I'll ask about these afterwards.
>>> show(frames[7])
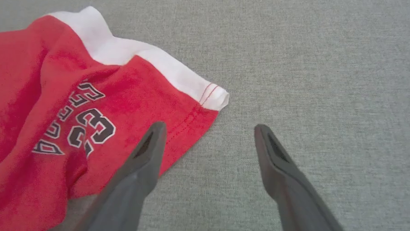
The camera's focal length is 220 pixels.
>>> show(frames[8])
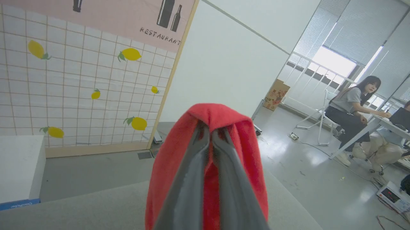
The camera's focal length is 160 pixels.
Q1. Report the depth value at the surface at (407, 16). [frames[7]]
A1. Along the camera's viewing axis, the surface at (407, 16) is 186mm out.

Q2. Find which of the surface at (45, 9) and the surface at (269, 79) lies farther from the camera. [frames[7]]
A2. Between the surface at (45, 9) and the surface at (269, 79), the more distant from the lens is the surface at (45, 9).

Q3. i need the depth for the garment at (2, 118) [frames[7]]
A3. The distance between the lens and the garment at (2, 118) is 137mm.

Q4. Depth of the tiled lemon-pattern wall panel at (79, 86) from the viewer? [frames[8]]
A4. The distance from the camera to the tiled lemon-pattern wall panel at (79, 86) is 573mm.

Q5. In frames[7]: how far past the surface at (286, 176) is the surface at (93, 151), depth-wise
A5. The additional distance from the camera to the surface at (93, 151), beyond the surface at (286, 176), is 63mm.

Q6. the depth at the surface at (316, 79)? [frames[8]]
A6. Seen from the camera, the surface at (316, 79) lies at a depth of 3212mm.

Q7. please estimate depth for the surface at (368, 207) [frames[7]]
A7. Relative to the camera, the surface at (368, 207) sits at a depth of 129mm.

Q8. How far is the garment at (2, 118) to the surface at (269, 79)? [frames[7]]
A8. The straight-line distance between the garment at (2, 118) and the surface at (269, 79) is 183mm.

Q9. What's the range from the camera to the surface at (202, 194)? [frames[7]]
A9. The surface at (202, 194) sits 141mm from the camera.

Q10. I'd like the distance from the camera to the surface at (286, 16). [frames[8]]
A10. Seen from the camera, the surface at (286, 16) lies at a depth of 1178mm.

